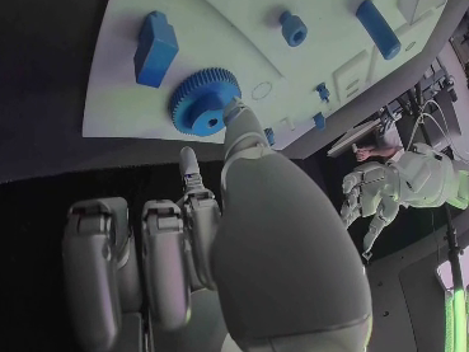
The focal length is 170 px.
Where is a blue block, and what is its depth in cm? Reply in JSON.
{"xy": [153, 48], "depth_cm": 5.9}
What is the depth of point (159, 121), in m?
0.135
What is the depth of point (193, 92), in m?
0.110
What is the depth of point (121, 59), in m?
0.074
